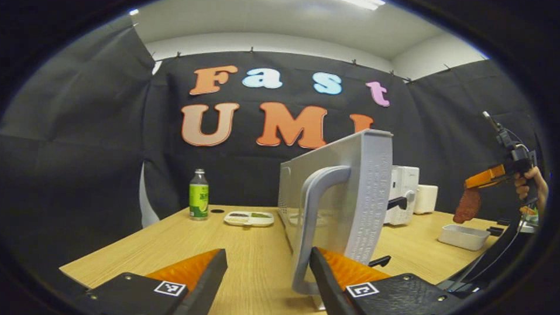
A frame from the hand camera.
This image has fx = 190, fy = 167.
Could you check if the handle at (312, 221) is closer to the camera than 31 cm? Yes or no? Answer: Yes.
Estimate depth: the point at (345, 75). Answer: Approx. 105.5 cm.
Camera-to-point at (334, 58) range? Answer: Approx. 109.4 cm.
